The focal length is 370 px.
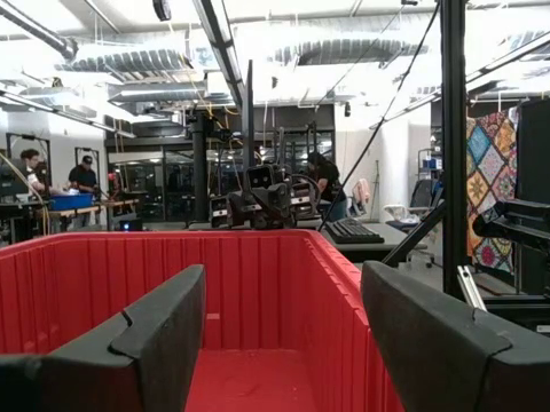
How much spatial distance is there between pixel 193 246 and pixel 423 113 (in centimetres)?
567.8

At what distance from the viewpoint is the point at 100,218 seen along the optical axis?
5627 mm

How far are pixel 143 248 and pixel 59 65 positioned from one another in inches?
192.43

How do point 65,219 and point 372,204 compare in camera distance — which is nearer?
point 65,219

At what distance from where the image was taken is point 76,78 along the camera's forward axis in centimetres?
488.5

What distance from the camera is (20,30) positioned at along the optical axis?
4.05 meters

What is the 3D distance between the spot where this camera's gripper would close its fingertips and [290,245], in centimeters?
50.4

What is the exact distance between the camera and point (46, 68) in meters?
4.46

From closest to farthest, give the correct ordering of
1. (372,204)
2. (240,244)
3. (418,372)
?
(418,372) < (240,244) < (372,204)

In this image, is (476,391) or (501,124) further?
(501,124)

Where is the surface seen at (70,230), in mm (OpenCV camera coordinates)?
(-2740, 330, 4747)

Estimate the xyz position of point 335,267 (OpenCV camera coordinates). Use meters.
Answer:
(0.055, 0.057, 0.349)

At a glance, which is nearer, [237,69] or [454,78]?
[454,78]

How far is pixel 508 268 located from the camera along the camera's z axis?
13.393 feet

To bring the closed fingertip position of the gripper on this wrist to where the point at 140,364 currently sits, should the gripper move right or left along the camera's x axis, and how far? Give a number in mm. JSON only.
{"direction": "left", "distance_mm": 24}

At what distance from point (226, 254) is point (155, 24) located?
4560 mm

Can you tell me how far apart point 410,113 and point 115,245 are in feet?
18.71

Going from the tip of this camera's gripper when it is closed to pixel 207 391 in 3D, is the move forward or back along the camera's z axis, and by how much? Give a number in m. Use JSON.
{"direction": "forward", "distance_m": 0.359}

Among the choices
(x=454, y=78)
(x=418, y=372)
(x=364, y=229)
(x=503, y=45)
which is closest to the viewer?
(x=418, y=372)

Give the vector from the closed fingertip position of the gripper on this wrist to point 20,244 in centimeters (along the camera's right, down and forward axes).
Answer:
(-36.3, 3.4, 38.6)

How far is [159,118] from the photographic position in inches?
238.62

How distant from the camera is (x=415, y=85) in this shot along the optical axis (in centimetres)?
555.9

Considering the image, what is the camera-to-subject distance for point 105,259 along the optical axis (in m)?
0.62

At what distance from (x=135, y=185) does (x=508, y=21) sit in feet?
17.76

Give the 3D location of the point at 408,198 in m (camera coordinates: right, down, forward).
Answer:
(1.950, -0.108, 5.620)

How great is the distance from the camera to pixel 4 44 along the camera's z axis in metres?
4.19

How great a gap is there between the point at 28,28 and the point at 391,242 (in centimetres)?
428.6
